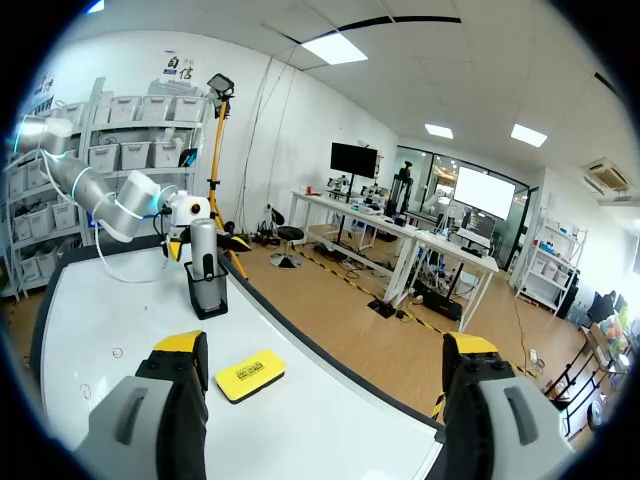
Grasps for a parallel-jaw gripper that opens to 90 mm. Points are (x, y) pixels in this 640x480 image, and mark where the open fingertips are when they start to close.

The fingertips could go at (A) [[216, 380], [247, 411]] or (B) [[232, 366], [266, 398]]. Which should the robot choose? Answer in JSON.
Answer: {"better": "B", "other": "off_balance"}

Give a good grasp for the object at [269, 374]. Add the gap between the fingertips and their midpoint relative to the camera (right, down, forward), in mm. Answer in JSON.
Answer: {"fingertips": [[247, 356], [287, 386]], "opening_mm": 86, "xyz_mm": [-95, 203, 285]}

